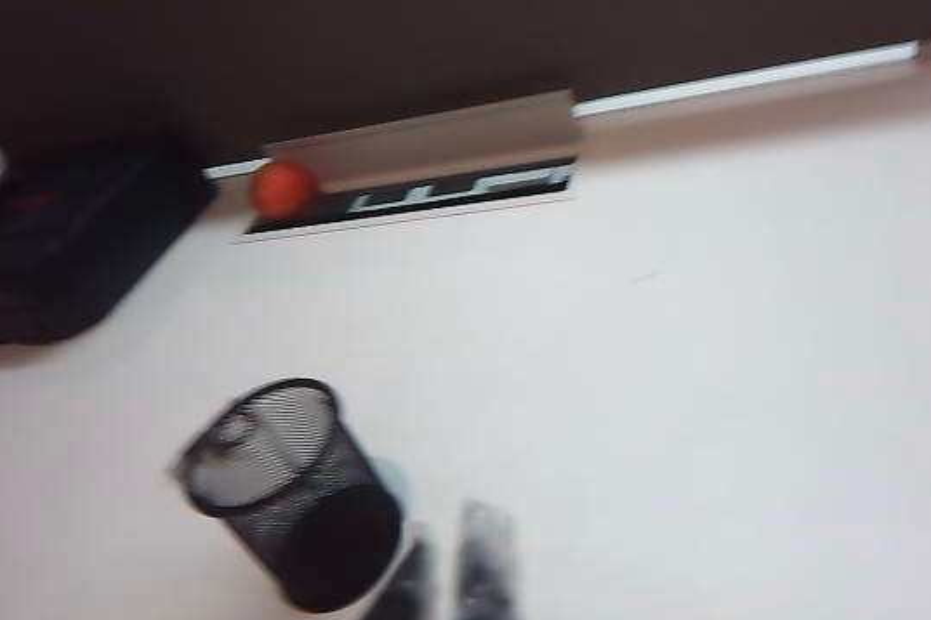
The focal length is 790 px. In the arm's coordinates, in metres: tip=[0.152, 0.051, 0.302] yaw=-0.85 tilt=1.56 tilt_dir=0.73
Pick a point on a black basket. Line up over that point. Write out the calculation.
Black basket: pixel (289, 494)
Where the gripper would land: below the image
Offset right in the image ≈ -0.181 m
Offset up in the image ≈ 0.207 m
Image right, in the arm's axes = (cos(yaw), sin(yaw)) = (cos(-0.85), sin(-0.85)) = (0.660, -0.751)
Image up, in the arm's axes = (-sin(yaw), cos(yaw)) = (0.751, 0.660)
Move = offset right × image right + offset up × image up = -0.181 × (0.660, -0.751) + 0.207 × (0.751, 0.660) = (0.036, 0.273) m
Goal = tip + move = (0.152, 0.051) + (0.036, 0.273) = (0.188, 0.324) m
Distance to move = √(0.036² + 0.273²) = 0.275 m
Lined up before the move (within 0.02 m)? 0.275 ≥ 0.02, so no
